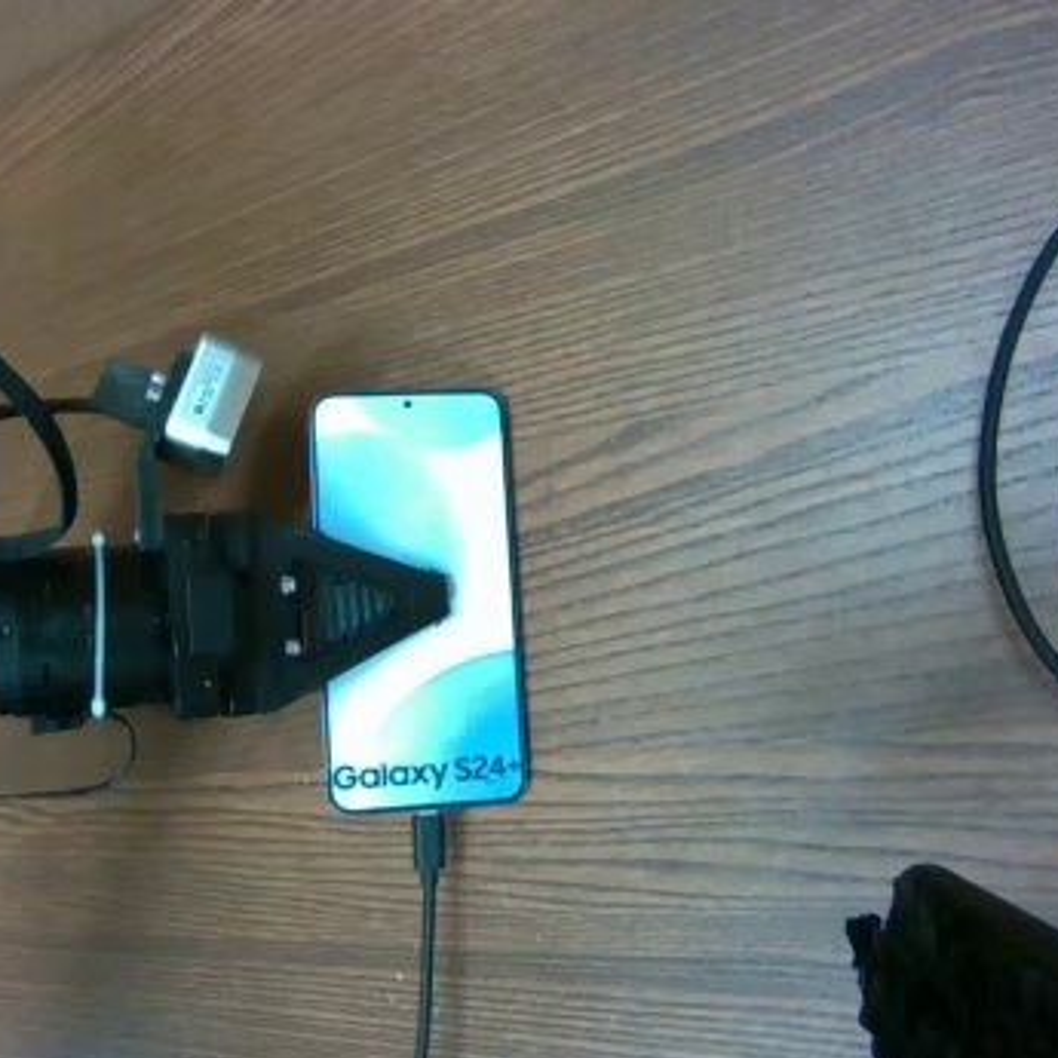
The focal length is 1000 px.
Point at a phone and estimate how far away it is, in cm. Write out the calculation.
Location: (409, 449)
Edges: (406, 394), (429, 808)
Apparent span = √((429 − 406)² + (808 − 394)²) = 415 px
Real span ≈ 16.1 cm
Depth = focal length × real span / apparent span = 1000 × 16.1 / 415 = 38.8 cm
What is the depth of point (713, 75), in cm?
35.8
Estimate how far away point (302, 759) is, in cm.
43.1
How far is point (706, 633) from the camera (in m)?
0.352
